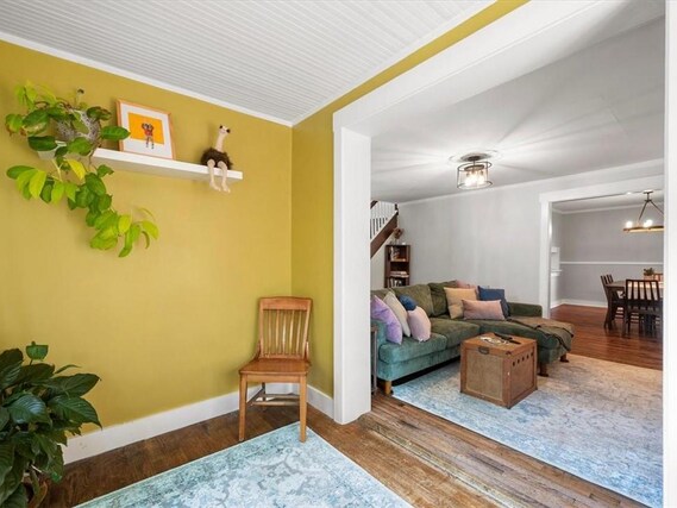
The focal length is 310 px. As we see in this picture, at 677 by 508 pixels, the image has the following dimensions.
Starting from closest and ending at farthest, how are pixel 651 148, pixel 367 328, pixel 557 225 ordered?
pixel 367 328, pixel 651 148, pixel 557 225

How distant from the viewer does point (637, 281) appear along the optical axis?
5.28m

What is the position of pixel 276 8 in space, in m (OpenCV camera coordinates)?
(-0.32, -1.25, 1.55)

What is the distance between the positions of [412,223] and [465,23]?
217 inches

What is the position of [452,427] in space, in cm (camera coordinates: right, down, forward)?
(86, 132, 237)

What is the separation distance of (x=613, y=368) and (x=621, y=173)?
2.65 m

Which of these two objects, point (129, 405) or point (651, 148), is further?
point (651, 148)

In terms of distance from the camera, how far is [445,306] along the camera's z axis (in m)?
4.64

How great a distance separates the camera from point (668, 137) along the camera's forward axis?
1119mm

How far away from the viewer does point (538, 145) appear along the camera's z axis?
11.8ft

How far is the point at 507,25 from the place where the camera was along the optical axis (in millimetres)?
1489

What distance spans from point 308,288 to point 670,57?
7.70ft

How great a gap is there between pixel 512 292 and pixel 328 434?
4555 mm

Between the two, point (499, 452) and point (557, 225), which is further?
point (557, 225)

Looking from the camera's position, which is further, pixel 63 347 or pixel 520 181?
pixel 520 181

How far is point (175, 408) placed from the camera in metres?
2.25

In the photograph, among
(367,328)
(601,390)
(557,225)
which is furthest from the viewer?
(557,225)

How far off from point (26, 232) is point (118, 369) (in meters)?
1.02

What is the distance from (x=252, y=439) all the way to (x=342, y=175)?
2.02 meters

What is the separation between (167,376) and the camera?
222cm

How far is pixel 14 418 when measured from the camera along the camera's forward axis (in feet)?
4.05

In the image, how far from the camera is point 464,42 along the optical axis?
164 centimetres

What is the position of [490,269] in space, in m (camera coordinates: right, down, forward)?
(2.78, 0.28, 5.79)
